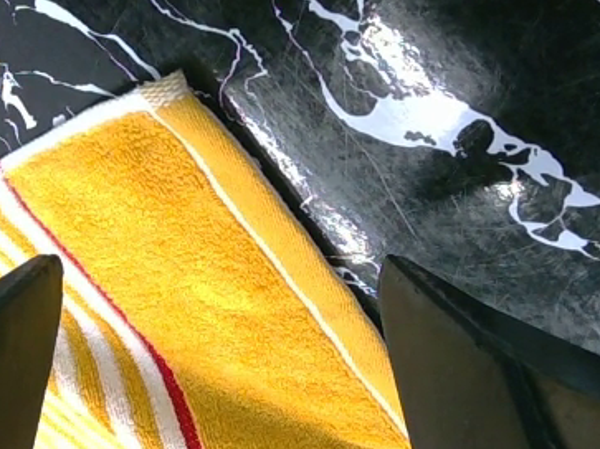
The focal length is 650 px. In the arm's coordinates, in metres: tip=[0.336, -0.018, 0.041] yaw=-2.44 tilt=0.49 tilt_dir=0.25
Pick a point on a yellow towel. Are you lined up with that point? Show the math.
Yellow towel: pixel (222, 434)
Going straight down, the gripper lands at: (267, 197)
Offset right in the picture: about -0.010 m
Offset up in the picture: about -0.104 m
Picture right, in the arm's axes = (cos(yaw), sin(yaw)) = (cos(-2.44), sin(-2.44)) = (-0.764, -0.645)
Picture up, in the arm's axes = (-sin(yaw), cos(yaw)) = (0.645, -0.764)
Move = offset right * picture right + offset up * picture up = -0.010 * (-0.764, -0.645) + (-0.104) * (0.645, -0.764) = (-0.059, 0.086) m
New position = tip + move = (0.336, -0.018) + (-0.059, 0.086) = (0.277, 0.068) m
Length of the move = sqrt((-0.059)^2 + 0.086^2) = 0.104 m
Lined up (within 0.02 m)? 0.104 >= 0.02, so no
